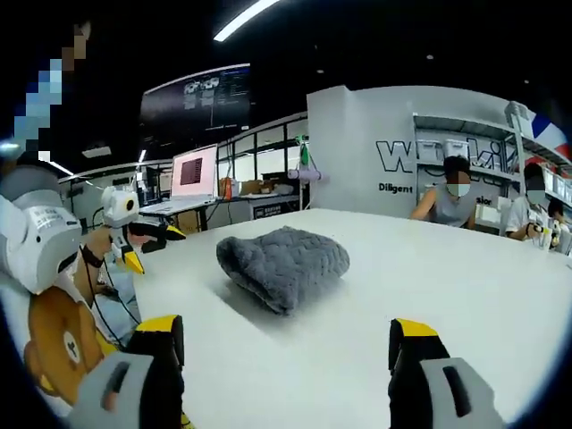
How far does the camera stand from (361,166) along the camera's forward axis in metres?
2.816

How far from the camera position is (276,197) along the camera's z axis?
111.06 inches

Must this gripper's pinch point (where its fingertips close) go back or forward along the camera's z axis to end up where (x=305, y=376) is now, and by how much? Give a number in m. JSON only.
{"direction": "forward", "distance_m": 0.030}

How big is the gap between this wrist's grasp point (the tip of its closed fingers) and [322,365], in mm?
113

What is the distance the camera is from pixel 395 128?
2.310 metres

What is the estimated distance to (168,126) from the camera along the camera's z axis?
66.7 cm

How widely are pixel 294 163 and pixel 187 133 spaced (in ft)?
12.279

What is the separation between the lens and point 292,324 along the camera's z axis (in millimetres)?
247

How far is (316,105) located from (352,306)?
3472 mm

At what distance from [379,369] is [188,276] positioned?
16.41 inches

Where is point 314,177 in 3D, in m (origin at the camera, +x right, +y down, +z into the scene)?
(0.384, -0.776, 2.739)

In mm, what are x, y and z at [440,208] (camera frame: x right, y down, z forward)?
(1208, -162, 1135)

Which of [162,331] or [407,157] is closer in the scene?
[162,331]

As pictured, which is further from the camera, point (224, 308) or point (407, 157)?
point (407, 157)

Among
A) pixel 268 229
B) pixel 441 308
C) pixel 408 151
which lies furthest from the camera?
pixel 408 151

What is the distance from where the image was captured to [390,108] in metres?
2.249

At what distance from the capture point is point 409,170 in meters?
2.342

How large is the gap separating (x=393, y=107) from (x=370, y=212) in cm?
184.3

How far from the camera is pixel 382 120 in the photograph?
2.390 meters

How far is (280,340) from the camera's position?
21.7 centimetres

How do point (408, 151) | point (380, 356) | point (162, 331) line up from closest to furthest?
point (162, 331)
point (380, 356)
point (408, 151)

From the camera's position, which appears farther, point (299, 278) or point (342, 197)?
point (342, 197)

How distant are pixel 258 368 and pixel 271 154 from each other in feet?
16.213

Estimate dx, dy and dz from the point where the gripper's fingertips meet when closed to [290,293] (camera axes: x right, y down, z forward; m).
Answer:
(-0.008, 0.027, 0.102)

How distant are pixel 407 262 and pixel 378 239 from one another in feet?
0.696

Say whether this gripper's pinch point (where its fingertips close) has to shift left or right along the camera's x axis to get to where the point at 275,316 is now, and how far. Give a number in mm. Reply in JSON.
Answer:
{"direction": "left", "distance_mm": 31}

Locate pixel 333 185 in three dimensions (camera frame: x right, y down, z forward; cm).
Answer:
(75.1, -72.4, 300.7)
